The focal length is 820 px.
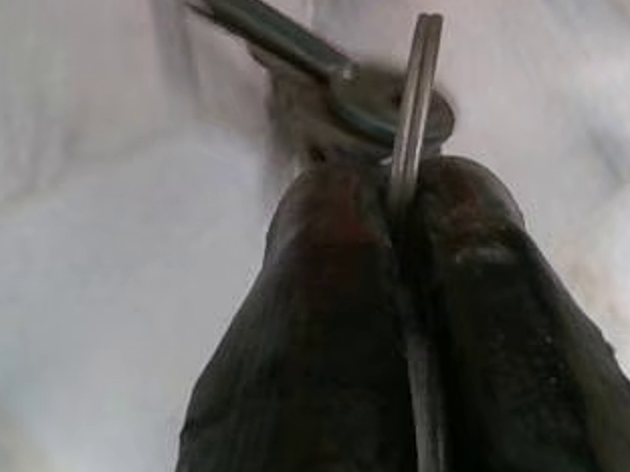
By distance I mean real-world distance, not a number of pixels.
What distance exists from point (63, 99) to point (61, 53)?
4.1cm

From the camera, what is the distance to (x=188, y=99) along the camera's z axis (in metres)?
0.676

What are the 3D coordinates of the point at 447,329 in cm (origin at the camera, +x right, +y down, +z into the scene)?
(1.1, 0.7, 6.7)

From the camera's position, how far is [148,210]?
2.200ft

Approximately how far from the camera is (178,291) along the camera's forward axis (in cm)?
66.6

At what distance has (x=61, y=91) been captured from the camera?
678 millimetres

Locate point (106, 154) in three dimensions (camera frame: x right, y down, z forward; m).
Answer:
(-0.173, -0.068, 0.674)

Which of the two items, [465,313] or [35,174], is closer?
[465,313]

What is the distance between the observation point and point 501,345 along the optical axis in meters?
0.064

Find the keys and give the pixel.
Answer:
[336, 79]

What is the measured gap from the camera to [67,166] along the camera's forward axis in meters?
0.674

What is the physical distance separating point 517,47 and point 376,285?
65.3 centimetres

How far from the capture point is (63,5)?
68.3 centimetres

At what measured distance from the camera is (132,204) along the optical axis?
0.671m

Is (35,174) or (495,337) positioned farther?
(35,174)

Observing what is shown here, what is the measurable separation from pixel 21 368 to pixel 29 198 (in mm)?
134

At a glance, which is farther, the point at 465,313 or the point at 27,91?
the point at 27,91

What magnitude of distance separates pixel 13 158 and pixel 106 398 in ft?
0.686
